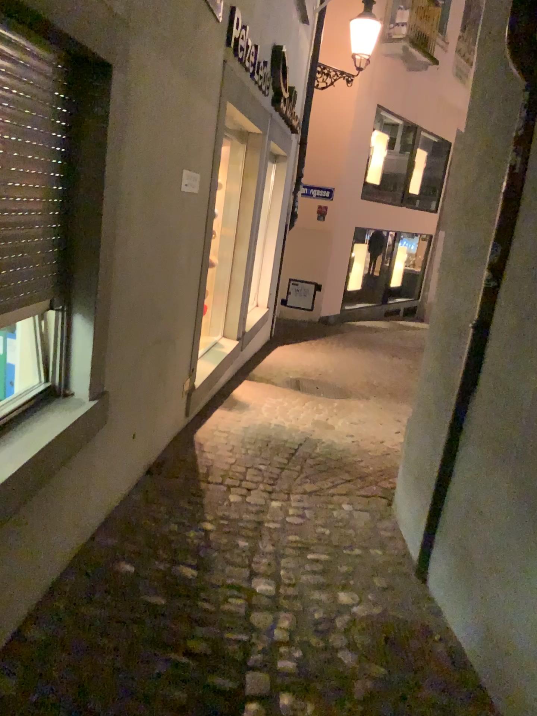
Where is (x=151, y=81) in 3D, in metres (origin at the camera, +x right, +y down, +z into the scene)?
(-0.45, -1.04, 2.29)

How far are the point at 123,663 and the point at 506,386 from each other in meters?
1.55

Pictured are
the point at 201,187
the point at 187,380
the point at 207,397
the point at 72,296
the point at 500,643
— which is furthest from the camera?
the point at 207,397

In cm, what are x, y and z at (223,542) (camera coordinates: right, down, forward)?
(-20, 87, 268)

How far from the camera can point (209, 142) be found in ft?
11.2

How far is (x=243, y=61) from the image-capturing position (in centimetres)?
404

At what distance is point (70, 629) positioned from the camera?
6.29 feet

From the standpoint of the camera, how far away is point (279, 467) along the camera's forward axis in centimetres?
370

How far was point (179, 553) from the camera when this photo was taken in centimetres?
251

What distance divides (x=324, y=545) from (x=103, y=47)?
7.28ft

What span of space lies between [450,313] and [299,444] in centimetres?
181

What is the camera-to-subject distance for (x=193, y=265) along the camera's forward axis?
352cm

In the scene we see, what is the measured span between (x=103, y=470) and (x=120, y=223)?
1012 mm

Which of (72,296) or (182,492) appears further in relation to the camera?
(182,492)

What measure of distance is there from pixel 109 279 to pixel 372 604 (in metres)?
1.62

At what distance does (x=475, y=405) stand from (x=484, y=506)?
1.32 ft

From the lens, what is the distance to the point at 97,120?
1932 millimetres

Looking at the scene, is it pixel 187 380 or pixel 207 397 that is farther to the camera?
pixel 207 397

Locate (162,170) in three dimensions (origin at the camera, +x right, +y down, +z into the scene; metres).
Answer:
(-0.47, -0.80, 2.65)

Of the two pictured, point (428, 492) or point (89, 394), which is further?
point (428, 492)

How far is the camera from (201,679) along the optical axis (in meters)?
1.83

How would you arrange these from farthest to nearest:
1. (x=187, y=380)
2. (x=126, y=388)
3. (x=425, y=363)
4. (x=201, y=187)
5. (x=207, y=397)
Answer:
(x=207, y=397), (x=187, y=380), (x=201, y=187), (x=425, y=363), (x=126, y=388)

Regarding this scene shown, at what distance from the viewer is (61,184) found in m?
1.89
